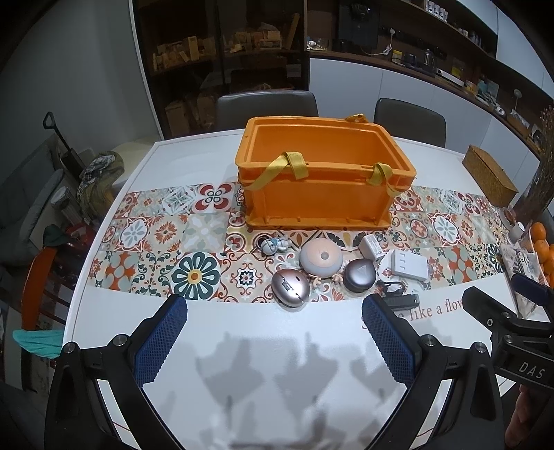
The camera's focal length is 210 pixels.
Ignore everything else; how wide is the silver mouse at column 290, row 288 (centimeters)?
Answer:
5.7cm
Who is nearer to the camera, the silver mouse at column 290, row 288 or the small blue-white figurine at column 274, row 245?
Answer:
the silver mouse
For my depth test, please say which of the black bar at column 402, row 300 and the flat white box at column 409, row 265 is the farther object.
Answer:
the flat white box
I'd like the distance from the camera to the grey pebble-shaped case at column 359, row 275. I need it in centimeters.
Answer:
31.1cm
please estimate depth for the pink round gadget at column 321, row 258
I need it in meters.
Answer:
0.327m
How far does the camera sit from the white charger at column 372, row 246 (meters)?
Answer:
0.332m
